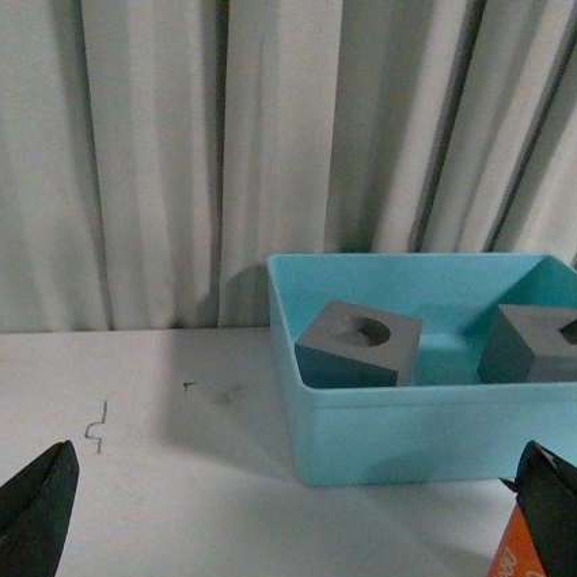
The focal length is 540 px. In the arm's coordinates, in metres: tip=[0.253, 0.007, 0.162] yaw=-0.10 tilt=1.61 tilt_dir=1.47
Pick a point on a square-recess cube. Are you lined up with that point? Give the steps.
Square-recess cube: pixel (538, 342)
Spot straight below the gripper: below the picture
Error right in the picture ~ 0.259 m
Error up in the picture ~ 0.326 m
Picture right, in the arm's axes = (cos(yaw), sin(yaw)) = (cos(-0.10), sin(-0.10)) = (0.995, -0.100)
Picture up, in the arm's axes = (-sin(yaw), cos(yaw)) = (0.100, 0.995)
Move = error right * picture right + error up * picture up = 0.259 * (0.995, -0.100) + 0.326 * (0.100, 0.995) = (0.290, 0.298) m
Goal = tip + move = (0.253, 0.007) + (0.290, 0.298) = (0.543, 0.305) m
Length of the move = sqrt(0.290**2 + 0.298**2) = 0.416 m
Lined up (within 0.02 m)? 0.416 >= 0.02, so no
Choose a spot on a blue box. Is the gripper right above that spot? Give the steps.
Blue box: pixel (450, 426)
Spot straight below the gripper: below the picture
Error right in the picture ~ 0.156 m
Error up in the picture ~ 0.239 m
Picture right, in the arm's axes = (cos(yaw), sin(yaw)) = (cos(-0.10), sin(-0.10)) = (0.995, -0.100)
Picture up, in the arm's axes = (-sin(yaw), cos(yaw)) = (0.100, 0.995)
Move = error right * picture right + error up * picture up = 0.156 * (0.995, -0.100) + 0.239 * (0.100, 0.995) = (0.179, 0.222) m
Goal = tip + move = (0.253, 0.007) + (0.179, 0.222) = (0.432, 0.229) m
Length of the move = sqrt(0.179**2 + 0.222**2) = 0.285 m
Lined up (within 0.02 m)? 0.285 >= 0.02, so no
